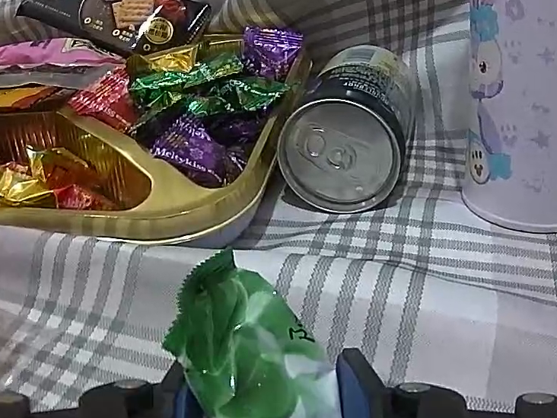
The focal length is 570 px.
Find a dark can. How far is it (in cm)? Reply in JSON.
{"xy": [348, 137], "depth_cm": 24.2}
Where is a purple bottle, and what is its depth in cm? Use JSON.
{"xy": [539, 30], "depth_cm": 19.6}
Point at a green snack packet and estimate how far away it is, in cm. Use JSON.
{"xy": [253, 350], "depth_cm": 12.9}
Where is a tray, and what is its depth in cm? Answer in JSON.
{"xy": [109, 224], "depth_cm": 21.4}
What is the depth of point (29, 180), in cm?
23.7
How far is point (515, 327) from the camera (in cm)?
16.8
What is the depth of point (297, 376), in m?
0.129
